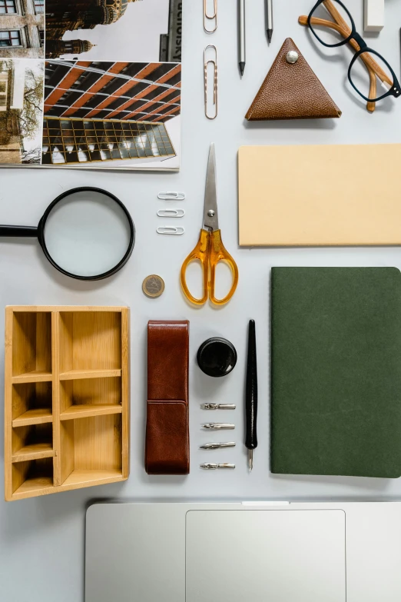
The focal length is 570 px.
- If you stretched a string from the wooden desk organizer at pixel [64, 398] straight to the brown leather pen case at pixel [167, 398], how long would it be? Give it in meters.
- 0.100 meters
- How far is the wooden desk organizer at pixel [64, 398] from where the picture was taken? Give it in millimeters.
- 551 millimeters
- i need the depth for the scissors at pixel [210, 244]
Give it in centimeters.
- 58.7 centimeters
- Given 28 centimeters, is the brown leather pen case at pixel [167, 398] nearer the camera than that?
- No
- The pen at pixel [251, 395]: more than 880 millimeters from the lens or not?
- No
